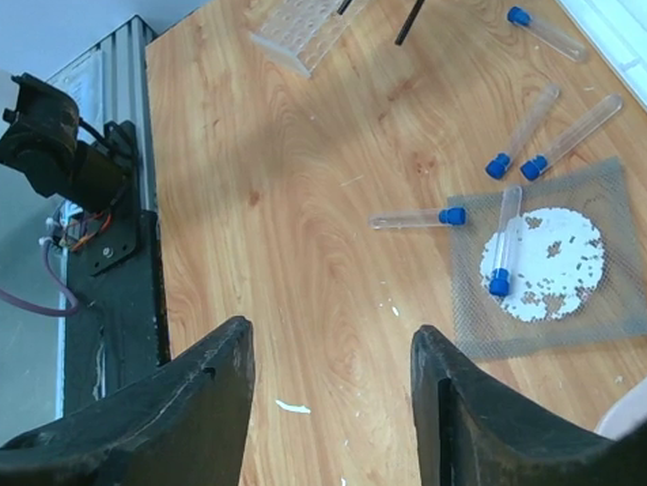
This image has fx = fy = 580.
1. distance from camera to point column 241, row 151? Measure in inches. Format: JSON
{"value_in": 23.6}
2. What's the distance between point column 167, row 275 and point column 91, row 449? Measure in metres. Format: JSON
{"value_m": 0.521}
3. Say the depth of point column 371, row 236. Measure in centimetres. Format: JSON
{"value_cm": 47.0}
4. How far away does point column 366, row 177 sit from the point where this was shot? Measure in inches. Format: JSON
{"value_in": 19.7}
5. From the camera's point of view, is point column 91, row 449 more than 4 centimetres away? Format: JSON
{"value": true}
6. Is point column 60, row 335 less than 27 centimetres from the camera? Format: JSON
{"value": false}
